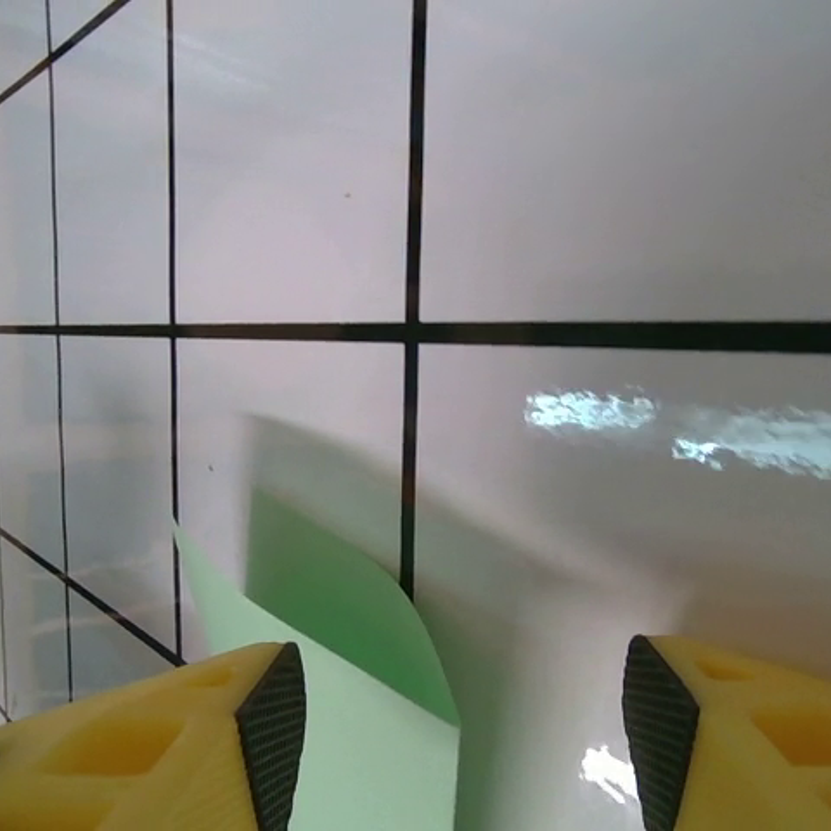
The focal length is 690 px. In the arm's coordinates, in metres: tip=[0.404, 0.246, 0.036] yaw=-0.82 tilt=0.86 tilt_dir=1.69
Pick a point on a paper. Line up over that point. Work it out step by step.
Paper: at (378, 766)
Spot straight below the gripper: (560, 636)
Gap right in the image ≈ -0.049 m
Gap up in the image ≈ -0.038 m
Image right, in the arm's axes = (cos(yaw), sin(yaw)) = (cos(-0.82), sin(-0.82)) = (0.682, -0.731)
Image up, in the arm's axes = (-sin(yaw), cos(yaw)) = (0.731, 0.682)
Move = gap right × image right + gap up × image up = -0.049 × (0.682, -0.731) + (-0.038) × (0.731, 0.682) = (-0.061, 0.010) m
New position = tip + move = (0.404, 0.246) + (-0.061, 0.010) = (0.343, 0.256) m
Length of the move = √((-0.061)² + 0.010²) = 0.062 m
Lined up already (within 0.02 m)? 0.062 ≥ 0.02, so no
